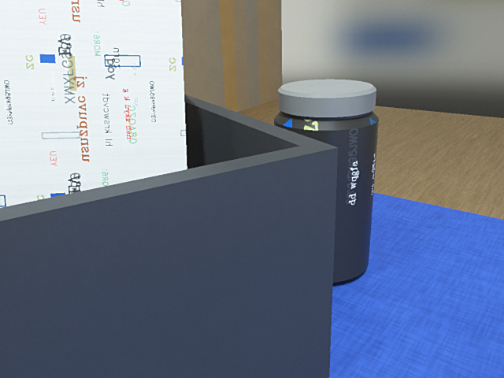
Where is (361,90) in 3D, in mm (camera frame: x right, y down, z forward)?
(63, -56, 261)

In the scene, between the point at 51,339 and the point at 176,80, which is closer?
the point at 51,339

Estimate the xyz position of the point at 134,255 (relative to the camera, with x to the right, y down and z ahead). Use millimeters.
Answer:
(-40, 22, 153)

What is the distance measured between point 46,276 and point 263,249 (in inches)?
3.12

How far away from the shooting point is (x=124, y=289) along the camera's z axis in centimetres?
15.5

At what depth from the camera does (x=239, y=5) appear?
169.79 inches

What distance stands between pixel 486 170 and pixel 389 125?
47.57 inches

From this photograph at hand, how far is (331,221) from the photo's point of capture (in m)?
0.196

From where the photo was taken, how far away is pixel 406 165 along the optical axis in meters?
2.883

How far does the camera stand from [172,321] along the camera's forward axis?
6.67 inches

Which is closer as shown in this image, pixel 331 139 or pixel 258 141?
pixel 258 141

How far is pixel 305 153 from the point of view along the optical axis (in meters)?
0.178

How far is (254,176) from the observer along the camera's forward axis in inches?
6.62

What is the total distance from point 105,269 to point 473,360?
195 mm

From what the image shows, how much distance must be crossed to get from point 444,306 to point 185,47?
384.7 centimetres

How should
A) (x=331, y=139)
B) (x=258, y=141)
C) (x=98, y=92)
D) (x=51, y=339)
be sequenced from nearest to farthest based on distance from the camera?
(x=51, y=339) < (x=98, y=92) < (x=258, y=141) < (x=331, y=139)

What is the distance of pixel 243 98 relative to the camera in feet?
15.217

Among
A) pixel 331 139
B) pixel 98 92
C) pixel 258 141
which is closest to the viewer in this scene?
pixel 98 92

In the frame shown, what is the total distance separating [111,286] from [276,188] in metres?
0.069

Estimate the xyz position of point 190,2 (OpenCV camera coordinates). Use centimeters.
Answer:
(-51.6, -155.4, 379.2)

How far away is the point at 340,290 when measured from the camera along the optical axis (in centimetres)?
29.8

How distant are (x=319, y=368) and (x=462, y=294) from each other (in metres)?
0.124
